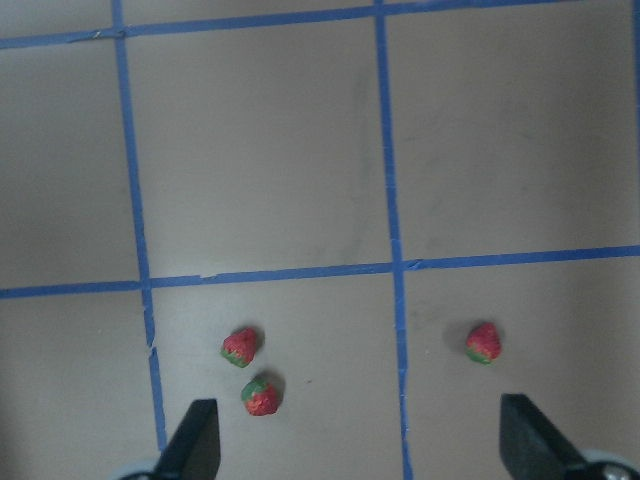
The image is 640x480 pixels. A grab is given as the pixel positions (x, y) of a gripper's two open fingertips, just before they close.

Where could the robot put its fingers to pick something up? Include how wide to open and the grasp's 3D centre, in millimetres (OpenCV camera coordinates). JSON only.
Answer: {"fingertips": [[458, 362], [501, 318]], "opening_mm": 58, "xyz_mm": [151, 94, 441]}

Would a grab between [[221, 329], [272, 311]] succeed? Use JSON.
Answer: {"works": false, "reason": "slips"}

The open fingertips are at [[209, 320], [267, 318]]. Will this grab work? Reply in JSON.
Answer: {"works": false, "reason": "misses"}

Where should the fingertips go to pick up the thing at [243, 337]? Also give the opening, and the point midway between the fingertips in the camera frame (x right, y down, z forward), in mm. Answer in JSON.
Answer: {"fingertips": [[216, 332], [263, 360]], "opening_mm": 53, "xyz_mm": [-78, 101, 445]}

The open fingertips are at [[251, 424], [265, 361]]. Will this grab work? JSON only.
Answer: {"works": true}

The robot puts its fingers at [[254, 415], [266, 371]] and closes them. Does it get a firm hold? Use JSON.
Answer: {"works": true}

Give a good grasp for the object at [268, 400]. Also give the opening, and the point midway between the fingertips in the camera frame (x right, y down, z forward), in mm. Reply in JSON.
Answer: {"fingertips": [[233, 383], [289, 403]], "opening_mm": 58, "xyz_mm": [-58, 148, 449]}

